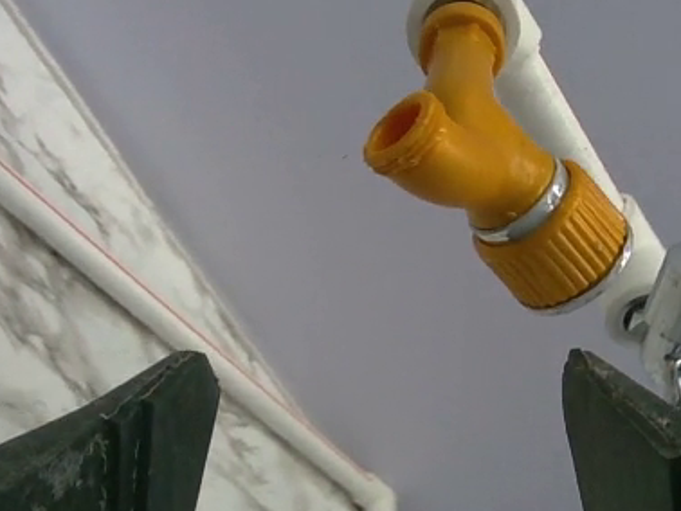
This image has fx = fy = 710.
Prompt: How far off is the surface at x=206, y=152 from whoever took this picture, in centimeters? Reply in plain English.
Response: Looks like 68.8 cm.

Prompt: How far is the surface at x=622, y=96 from where the picture was taken, in centimeters? Reply in plain English.
Response: About 56.3 cm from the camera.

Prompt: What distance separates the surface at x=593, y=116 from the camera, in centimeters? Reply in plain English.
Response: Maybe 57.6 cm.

Prompt: Where along the depth axis is the surface at x=253, y=362, counting from the camera, in centimeters? Reply in plain English.
Response: Maybe 71.9 cm.

